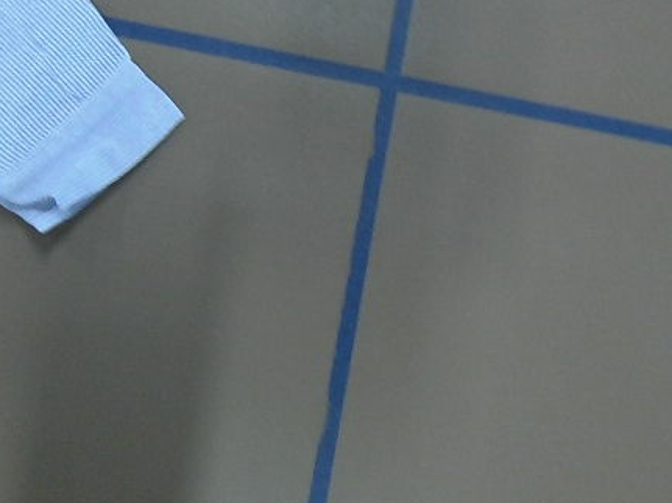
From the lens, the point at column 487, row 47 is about 0.420 m away.
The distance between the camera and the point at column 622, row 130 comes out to 0.421 m.
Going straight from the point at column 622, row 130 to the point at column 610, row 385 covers 0.148 m.
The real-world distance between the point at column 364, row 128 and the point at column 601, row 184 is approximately 0.141 m.
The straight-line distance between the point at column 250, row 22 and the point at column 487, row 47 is 0.137 m.
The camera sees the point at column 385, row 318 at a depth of 0.399 m.
